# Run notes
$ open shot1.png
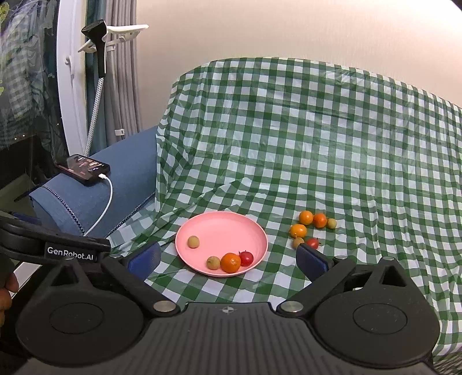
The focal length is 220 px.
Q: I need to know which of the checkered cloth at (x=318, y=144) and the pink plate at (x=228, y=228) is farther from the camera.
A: The checkered cloth.
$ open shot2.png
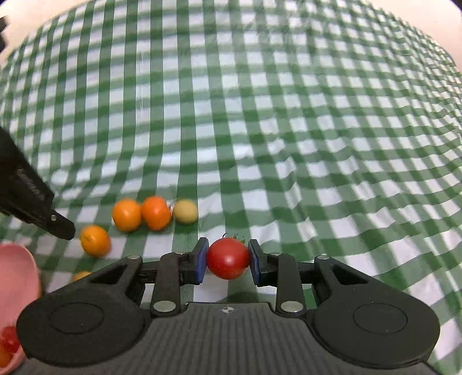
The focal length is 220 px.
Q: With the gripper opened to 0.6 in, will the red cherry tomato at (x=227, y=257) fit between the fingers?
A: No.
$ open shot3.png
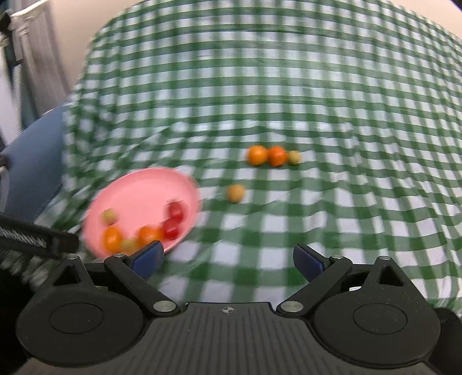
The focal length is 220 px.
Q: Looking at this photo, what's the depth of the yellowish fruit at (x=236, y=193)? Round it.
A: 13 in.
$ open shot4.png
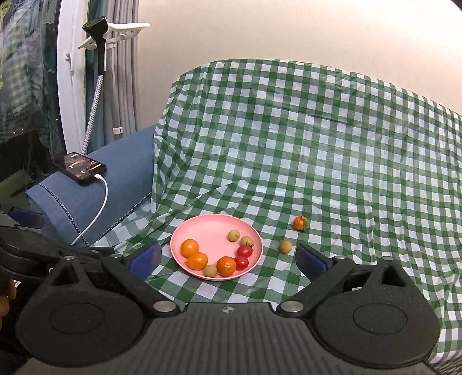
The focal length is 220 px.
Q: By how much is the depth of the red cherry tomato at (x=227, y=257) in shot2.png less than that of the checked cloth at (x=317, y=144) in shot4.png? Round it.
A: 22 in.
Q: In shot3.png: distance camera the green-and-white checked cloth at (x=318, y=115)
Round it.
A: 19 in.
